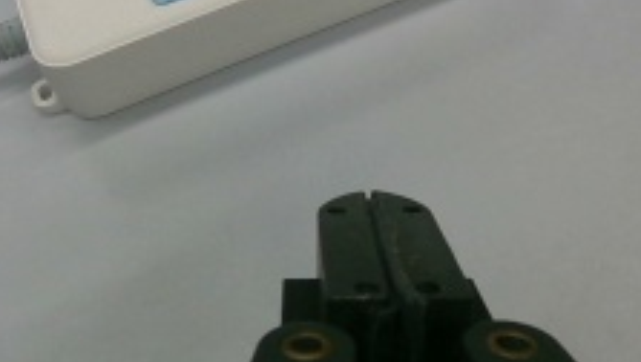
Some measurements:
Prompt: The surface at (435,170) — depth, in inches? Roughly is fine. Leave out the unit.
Response: 8

Prompt: What's the length of the vector from the surface at (357,56) to the surface at (165,202), in inches? Roughly is fine. Leave out the unit.
Response: 3

Prompt: distance camera the surface at (357,56)
Report lengths in inches. Roughly is fine. Leave out the unit.
Response: 9

Prompt: Estimate the camera's range to the surface at (30,7). Report lengths in inches. Roughly is fine. Leave out the unit.
Response: 8

Prompt: Give me the depth of the surface at (15,331). Report lengths in inches. Roughly is fine. Leave out the unit.
Response: 7

Prompt: what is distance of the surface at (582,260) to the camera
Report lengths in inches. Roughly is fine. Leave out the unit.
Response: 7

